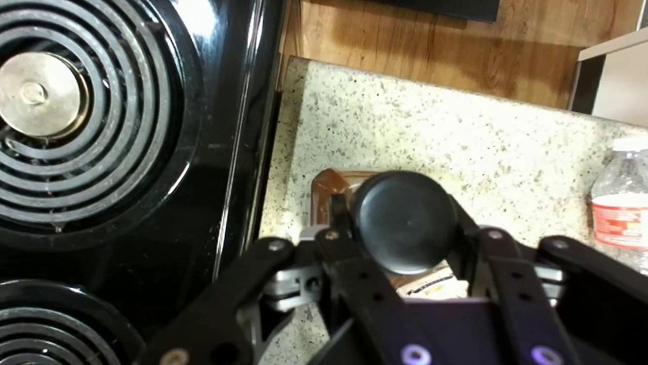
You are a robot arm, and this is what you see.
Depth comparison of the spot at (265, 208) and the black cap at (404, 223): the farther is the spot at (265, 208).
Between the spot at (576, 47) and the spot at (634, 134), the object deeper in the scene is the spot at (576, 47).
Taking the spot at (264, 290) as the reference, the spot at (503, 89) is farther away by 109 cm.
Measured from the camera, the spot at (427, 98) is 35 cm away.
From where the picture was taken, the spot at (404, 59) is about 117 cm away.
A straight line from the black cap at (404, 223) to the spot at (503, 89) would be 123 cm long.
